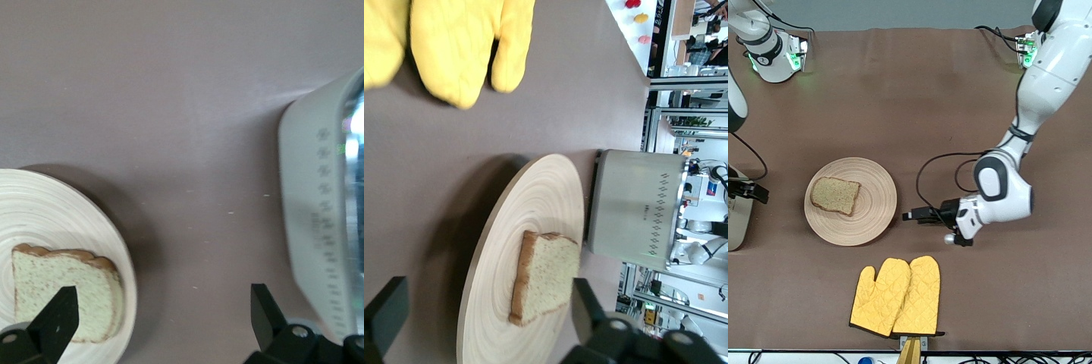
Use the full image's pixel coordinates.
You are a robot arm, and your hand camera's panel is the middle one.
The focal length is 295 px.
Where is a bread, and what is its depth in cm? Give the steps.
Pixel: (547, 277)
Endpoints: (538, 317), (554, 232)
Size in pixels = √((554 − 538)² + (317 − 232)²) = 86 px
True size ≈ 11.4 cm
Depth = focal length × true size / size in pixels = 295 × 11.4 / 86 = 39.1 cm
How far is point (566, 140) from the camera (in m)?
0.490
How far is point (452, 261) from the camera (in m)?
0.277
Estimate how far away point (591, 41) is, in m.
0.525
